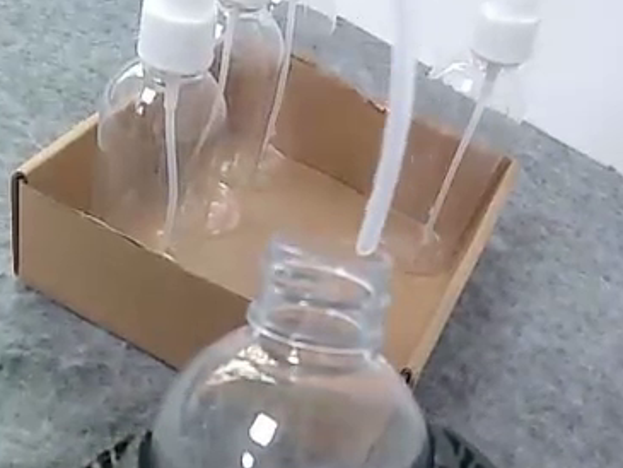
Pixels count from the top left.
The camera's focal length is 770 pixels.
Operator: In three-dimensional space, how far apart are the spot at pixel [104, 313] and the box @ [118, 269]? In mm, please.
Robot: 25 mm
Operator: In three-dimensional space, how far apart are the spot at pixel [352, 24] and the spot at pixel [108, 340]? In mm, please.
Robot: 329 mm
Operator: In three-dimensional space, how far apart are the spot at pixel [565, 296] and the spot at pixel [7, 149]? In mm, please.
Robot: 260 mm
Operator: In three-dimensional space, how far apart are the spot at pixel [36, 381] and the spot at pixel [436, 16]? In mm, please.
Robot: 359 mm
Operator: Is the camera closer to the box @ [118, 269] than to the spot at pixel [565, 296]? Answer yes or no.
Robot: yes
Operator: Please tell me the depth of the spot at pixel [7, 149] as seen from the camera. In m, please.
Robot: 0.344 m
